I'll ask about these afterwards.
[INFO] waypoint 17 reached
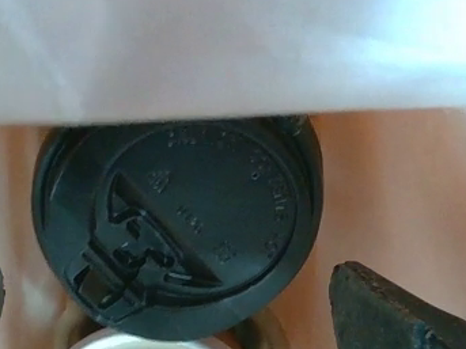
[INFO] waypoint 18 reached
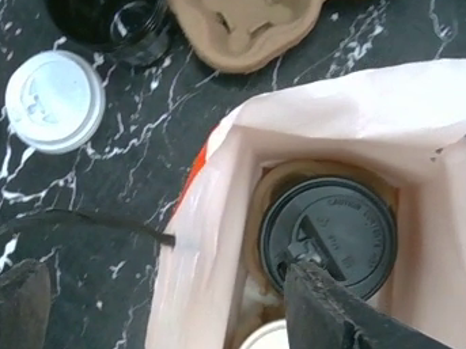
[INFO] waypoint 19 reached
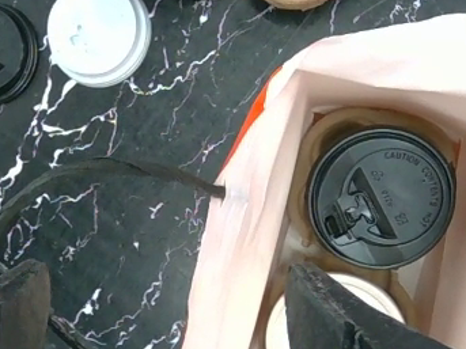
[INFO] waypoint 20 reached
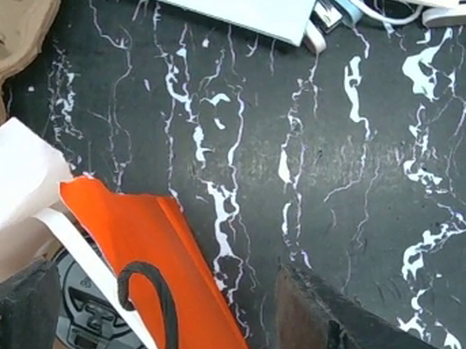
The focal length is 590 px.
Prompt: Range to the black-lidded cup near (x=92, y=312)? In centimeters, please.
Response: 38.0 cm

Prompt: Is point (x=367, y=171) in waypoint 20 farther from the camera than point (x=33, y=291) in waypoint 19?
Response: yep

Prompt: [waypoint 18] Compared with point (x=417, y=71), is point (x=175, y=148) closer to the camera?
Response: nope

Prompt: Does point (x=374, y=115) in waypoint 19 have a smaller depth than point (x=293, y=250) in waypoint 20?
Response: yep

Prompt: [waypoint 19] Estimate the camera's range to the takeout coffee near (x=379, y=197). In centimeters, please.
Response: 36.2 cm

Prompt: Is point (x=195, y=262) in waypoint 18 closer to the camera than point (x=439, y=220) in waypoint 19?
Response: yep

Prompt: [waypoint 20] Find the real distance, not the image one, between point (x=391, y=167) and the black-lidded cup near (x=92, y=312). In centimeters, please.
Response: 25.9 cm

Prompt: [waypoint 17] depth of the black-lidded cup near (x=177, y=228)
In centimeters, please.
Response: 14.3 cm

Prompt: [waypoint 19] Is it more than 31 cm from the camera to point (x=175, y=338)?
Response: yep

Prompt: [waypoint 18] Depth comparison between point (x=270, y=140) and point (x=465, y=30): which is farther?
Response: point (x=465, y=30)

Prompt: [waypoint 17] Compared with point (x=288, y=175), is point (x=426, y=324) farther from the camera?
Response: nope

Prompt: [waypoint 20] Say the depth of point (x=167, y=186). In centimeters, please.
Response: 49.2 cm

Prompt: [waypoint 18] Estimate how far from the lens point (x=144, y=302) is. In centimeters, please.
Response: 50.3 cm

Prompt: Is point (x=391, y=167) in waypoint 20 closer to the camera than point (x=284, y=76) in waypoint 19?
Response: nope

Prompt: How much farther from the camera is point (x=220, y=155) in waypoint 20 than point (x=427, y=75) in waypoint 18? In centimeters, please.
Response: 24.4 cm

